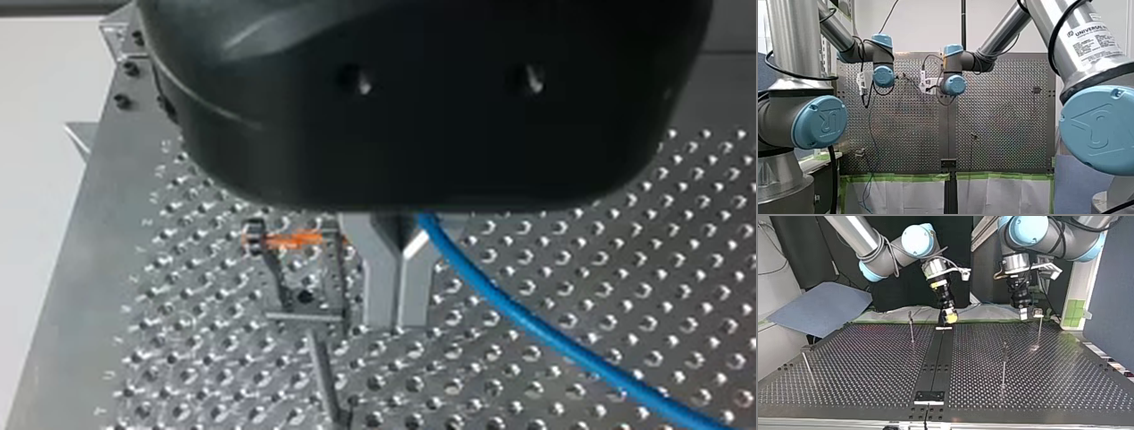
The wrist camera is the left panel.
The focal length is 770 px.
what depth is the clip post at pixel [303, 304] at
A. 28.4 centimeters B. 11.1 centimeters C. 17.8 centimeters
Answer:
A. 28.4 centimeters
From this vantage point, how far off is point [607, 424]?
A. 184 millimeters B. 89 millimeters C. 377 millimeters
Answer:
C. 377 millimeters
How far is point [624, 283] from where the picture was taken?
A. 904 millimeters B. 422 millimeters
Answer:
B. 422 millimeters
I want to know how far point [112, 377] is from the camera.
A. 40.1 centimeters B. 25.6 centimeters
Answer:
A. 40.1 centimeters
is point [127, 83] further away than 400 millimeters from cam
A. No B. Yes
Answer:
B. Yes
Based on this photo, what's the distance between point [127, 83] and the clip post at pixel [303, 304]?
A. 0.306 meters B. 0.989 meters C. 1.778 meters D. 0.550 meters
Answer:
A. 0.306 meters
